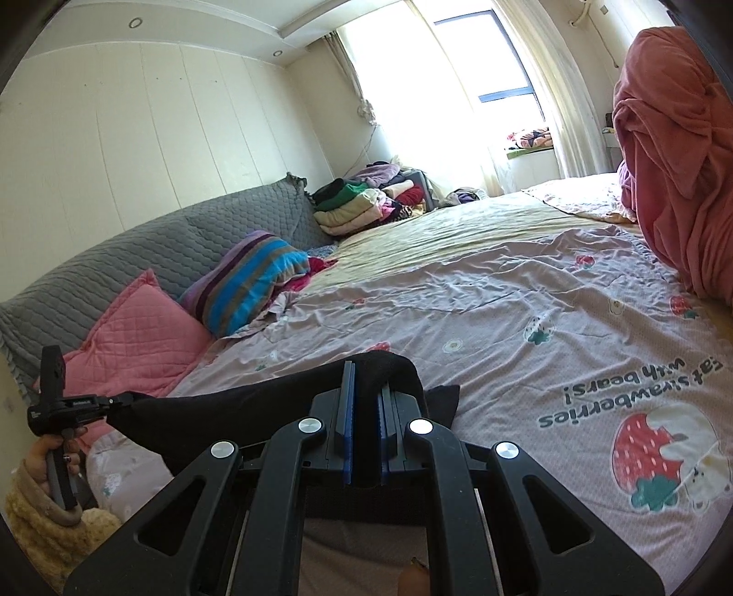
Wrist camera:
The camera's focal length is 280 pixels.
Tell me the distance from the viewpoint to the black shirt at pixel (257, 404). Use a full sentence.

Relative to the camera, the black shirt at pixel (257, 404) sits at a depth of 17.7 centimeters.

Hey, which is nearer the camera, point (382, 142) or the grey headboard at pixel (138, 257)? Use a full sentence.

Weighing point (382, 142) against the grey headboard at pixel (138, 257) for camera distance, the nearer is the grey headboard at pixel (138, 257).

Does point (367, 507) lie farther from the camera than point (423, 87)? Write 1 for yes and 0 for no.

0

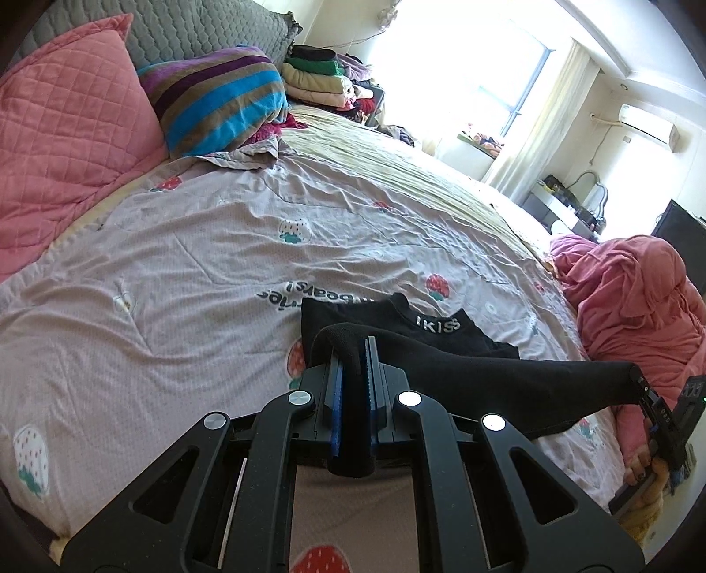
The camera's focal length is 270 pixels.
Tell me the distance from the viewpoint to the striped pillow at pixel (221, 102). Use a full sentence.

Relative to the camera, the striped pillow at pixel (221, 102) sits at a depth of 50.6 centimeters.

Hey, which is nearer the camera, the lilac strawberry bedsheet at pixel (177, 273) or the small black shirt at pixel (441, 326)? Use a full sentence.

Weighing the lilac strawberry bedsheet at pixel (177, 273) against the small black shirt at pixel (441, 326) for camera distance, the nearer is the lilac strawberry bedsheet.

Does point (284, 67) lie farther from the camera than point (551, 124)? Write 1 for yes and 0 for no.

0

